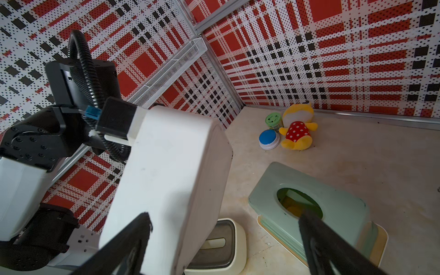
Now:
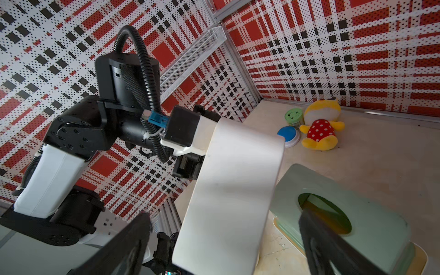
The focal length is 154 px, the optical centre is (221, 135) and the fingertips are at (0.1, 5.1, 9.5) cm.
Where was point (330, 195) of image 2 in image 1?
[305, 188]
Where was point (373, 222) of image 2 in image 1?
[339, 207]
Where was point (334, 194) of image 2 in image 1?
[307, 186]
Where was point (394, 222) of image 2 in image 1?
[355, 205]
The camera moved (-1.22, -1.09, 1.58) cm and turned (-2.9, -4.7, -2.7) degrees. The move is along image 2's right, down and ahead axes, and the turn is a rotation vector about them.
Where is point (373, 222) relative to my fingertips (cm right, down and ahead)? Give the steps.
In image 1: (339, 207)
Lens distortion: small
With the camera's turn undone = (339, 207) rotated by (2.9, 4.7, 2.7) degrees = (354, 208)
Shift in x = 354 − 373 = -19 px
Pixels from centre = 354 − 221 = 133 px
Depth = (focal length × move right − pixels from centre × move ahead) / shift = (154 × (-1.22) − 133 × 1.58) / (-19) = (-187.88 − 210.14) / (-19) = -398.02 / (-19) = 20.9 cm
Right of the camera ≈ 20.7 cm
Down from the camera ≈ 11.1 cm
Offset = (right, down, depth) − fingertips = (20.7, 11.1, 20.9) − (0.1, 5.1, 9.5) = (20.6, 6.0, 11.4) cm
Is that point where the fingertips would close? no
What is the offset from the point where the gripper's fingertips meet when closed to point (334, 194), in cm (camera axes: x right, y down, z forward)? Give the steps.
In image 1: (307, 186)
Lens distortion: small
With the camera's turn undone = (307, 186) rotated by (2.9, 4.7, 2.7) degrees = (320, 184)
Shift in x = 320 − 334 = -14 px
Pixels from centre = 320 − 221 = 99 px
Depth = (focal length × move right − pixels from centre × move ahead) / shift = (154 × (-1.22) − 99 × 1.58) / (-14) = (-187.88 − 156.42) / (-14) = -344.3 / (-14) = 24.6 cm
Right of the camera ≈ 18.1 cm
Down from the camera ≈ 8.8 cm
Offset = (right, down, depth) − fingertips = (18.1, 8.8, 24.6) − (0.1, 5.1, 9.5) = (18.0, 3.7, 15.1) cm
Is that point where the fingertips would close? no
